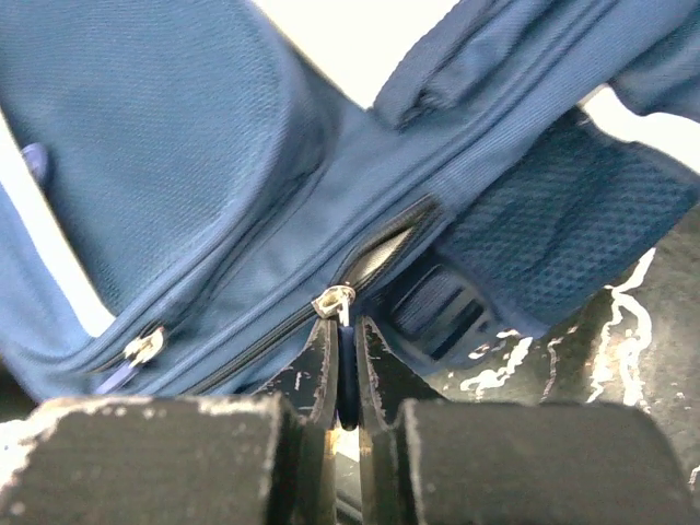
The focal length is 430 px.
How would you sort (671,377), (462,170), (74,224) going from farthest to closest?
(671,377)
(74,224)
(462,170)

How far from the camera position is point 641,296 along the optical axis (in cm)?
21.0

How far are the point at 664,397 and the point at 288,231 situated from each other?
19.9cm

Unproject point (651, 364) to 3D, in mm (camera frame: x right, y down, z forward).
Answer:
(144, 47, 206)

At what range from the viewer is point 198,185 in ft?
0.403

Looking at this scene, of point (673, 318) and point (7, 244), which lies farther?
point (673, 318)

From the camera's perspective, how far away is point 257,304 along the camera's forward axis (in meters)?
0.127

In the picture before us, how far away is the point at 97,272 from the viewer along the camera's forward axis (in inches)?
5.47

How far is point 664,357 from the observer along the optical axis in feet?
0.668

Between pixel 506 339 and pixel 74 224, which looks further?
pixel 506 339

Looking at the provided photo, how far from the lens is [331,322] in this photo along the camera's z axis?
0.367ft

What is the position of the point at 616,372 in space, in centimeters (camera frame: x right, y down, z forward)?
(13.1, 5.3, 21.2)

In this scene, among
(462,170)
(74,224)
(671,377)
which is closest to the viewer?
(462,170)

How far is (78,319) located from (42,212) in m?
0.037

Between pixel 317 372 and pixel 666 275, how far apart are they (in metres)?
0.201

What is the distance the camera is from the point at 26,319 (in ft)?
0.482

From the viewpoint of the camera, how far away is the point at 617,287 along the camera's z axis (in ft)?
0.702

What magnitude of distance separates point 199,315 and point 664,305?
0.211 meters

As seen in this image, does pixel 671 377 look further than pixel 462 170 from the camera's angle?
Yes

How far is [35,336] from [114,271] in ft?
0.133

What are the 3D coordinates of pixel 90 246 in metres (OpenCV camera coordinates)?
(-0.086, -0.007, 0.139)

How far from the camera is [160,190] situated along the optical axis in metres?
0.127

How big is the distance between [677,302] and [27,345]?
27.4 centimetres
